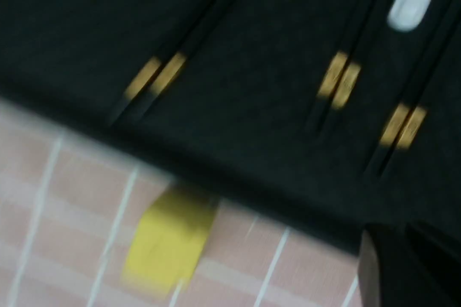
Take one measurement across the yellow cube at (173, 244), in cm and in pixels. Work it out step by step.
Real span ≈ 3.6 cm
Edge pixels: (135, 230), (200, 255)
Apparent span = sqrt((200 - 135)^2 + (255 - 230)^2) = 70 px
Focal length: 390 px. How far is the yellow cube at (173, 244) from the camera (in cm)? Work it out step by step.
Depth = focal length * real span / apparent span = 390 * 3.6 / 70 = 20.1 cm
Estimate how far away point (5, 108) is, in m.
0.22
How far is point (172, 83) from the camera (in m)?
0.21
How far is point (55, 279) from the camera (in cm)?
23.9
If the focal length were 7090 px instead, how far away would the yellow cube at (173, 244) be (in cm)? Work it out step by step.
Depth = focal length * real span / apparent span = 7090 * 3.6 / 70 = 364.6 cm
